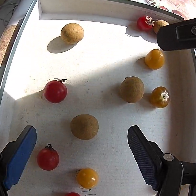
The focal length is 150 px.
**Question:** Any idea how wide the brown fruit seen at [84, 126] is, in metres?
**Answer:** That'd be about 0.026 metres.

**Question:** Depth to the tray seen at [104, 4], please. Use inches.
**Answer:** I'd say 6.7 inches.

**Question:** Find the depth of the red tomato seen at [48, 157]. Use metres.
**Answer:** Around 0.122 metres.

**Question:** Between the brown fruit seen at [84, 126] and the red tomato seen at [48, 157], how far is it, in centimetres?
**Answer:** 4.5 centimetres

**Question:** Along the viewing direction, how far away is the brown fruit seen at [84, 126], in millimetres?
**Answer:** About 127 millimetres from the camera.

